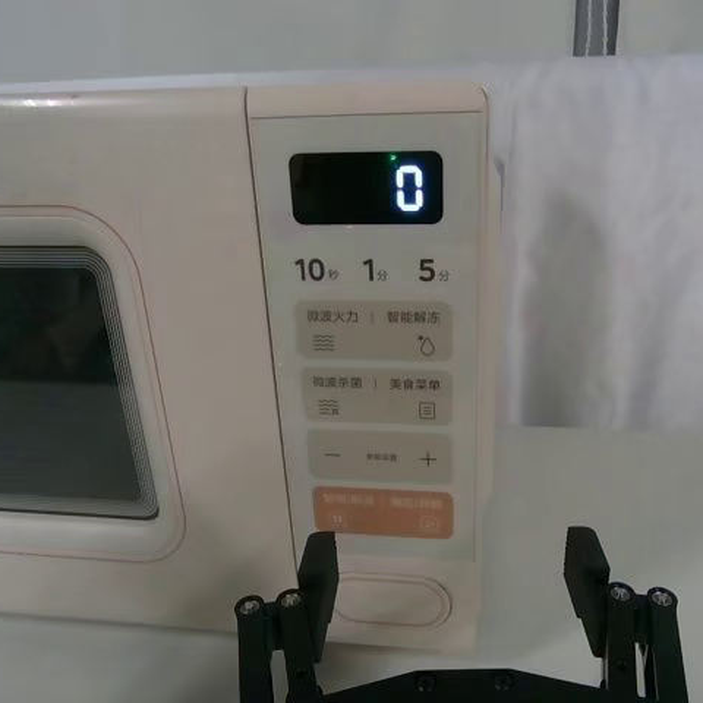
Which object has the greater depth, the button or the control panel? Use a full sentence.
For the button versus the control panel, the deeper object is the button.

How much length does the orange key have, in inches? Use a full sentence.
The object referred to as the orange key is roughly 2.3 inches long.

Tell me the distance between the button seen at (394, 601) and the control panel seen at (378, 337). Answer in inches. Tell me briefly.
Straight-line distance, the button to the control panel: 4.9 inches.

